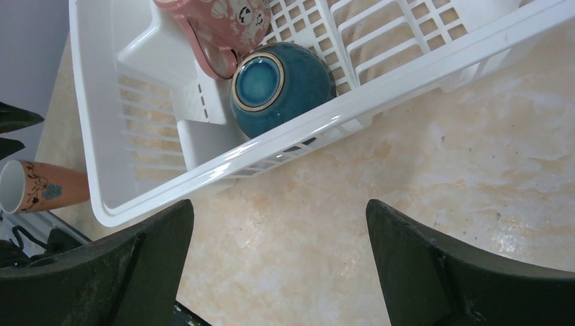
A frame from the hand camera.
Operator: Estimate the camera's range to the bowl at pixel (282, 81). Answer in cm. No need to be exact. Reply in plain English.
Robot: Somewhere near 28 cm.
Operator: how far in front of the tool tip is the pink cup, along the approach
Answer in cm. No need to be exact. Reply in plain English.
Robot: Looks like 25 cm.
Operator: The pink cup, left of the hand or right of it? Reply in plain English.
Robot: Left, I think.
Operator: Forward distance along the gripper's pointing direction, fingertips to the dish rack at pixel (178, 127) in cm? No need to be exact. Reply in plain English.
Robot: 14 cm or so.
Operator: What's the horizontal offset of the dish rack from the tool tip in this view in cm? No need to be exact. Reply in plain English.
Robot: 11 cm left, more or less.
